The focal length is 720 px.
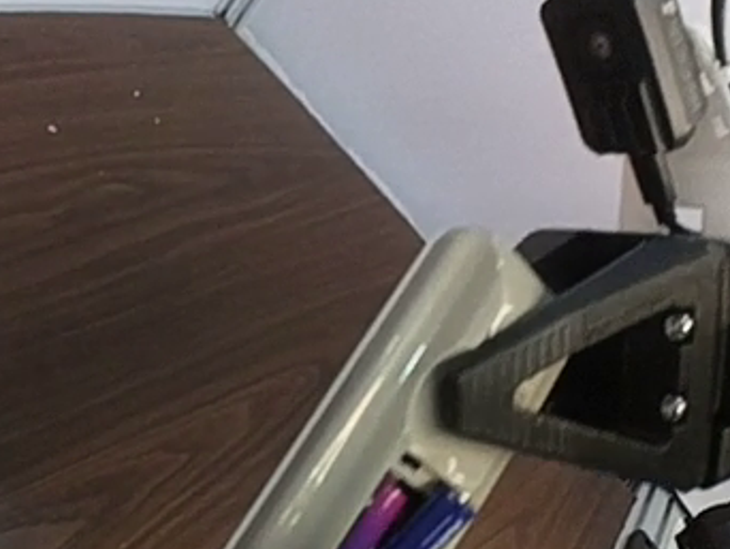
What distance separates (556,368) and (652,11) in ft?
0.312

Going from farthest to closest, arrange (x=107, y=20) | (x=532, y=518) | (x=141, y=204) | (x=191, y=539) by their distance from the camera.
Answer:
(x=107, y=20)
(x=532, y=518)
(x=141, y=204)
(x=191, y=539)

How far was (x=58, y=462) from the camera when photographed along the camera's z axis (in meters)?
0.337

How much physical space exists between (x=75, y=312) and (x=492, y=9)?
52.1 centimetres

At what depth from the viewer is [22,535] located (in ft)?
0.983

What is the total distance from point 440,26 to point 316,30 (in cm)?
15.9

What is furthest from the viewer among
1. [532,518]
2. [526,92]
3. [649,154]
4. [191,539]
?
[526,92]

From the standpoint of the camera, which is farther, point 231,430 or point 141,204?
point 141,204

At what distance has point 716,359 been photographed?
0.555 ft

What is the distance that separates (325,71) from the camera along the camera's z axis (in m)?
0.823

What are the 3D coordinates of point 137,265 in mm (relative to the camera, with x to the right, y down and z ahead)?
(-152, -7, 466)

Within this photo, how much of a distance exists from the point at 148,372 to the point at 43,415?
3.04 inches

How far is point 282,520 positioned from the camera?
142mm

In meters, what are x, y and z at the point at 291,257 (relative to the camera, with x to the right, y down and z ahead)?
(-0.059, -0.014, 0.576)

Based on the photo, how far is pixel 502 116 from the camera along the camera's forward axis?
0.728 metres

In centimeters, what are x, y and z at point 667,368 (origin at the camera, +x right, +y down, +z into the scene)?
(7.6, 2.2, 16.9)

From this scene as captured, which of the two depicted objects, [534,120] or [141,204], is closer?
[141,204]

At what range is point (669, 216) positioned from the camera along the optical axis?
201mm

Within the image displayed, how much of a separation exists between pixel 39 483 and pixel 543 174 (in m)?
0.563

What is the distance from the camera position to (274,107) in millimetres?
732

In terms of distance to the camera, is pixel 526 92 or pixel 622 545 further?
pixel 526 92

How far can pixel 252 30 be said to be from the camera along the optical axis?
2.841 feet

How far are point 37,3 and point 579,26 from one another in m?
0.591
